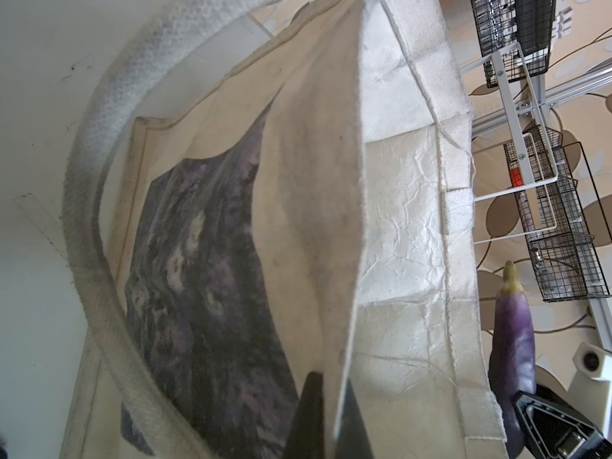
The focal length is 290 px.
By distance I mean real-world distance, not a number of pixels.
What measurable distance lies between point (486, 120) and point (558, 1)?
0.489 meters

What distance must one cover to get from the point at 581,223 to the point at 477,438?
672 millimetres

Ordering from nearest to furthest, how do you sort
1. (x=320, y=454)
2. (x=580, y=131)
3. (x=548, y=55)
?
(x=320, y=454), (x=548, y=55), (x=580, y=131)

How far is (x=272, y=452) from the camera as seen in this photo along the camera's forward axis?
11.5 centimetres

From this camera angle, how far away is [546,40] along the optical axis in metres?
0.393

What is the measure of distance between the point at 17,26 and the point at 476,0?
0.488 metres

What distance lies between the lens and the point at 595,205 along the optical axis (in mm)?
625

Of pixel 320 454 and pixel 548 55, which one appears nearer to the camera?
pixel 320 454

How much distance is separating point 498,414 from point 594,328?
628 millimetres

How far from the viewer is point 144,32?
0.091 metres

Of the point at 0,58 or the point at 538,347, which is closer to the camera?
the point at 0,58

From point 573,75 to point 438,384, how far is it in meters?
0.865

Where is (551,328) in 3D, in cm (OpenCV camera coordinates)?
(60.0, 22.5, 64.9)

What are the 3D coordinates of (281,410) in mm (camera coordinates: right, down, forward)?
(-9, 64, 111)

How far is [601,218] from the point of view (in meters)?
0.613

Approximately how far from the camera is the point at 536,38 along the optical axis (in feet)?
1.284

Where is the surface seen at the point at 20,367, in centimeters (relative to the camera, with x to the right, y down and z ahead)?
(-20.7, 9.4, 23.1)

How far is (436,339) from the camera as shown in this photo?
25.8 cm

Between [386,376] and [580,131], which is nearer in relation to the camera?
[386,376]

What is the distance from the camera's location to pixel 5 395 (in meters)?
0.222

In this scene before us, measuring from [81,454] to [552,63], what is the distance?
1.016 metres

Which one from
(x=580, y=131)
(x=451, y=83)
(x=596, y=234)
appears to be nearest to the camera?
(x=451, y=83)

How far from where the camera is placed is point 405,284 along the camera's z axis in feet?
0.885
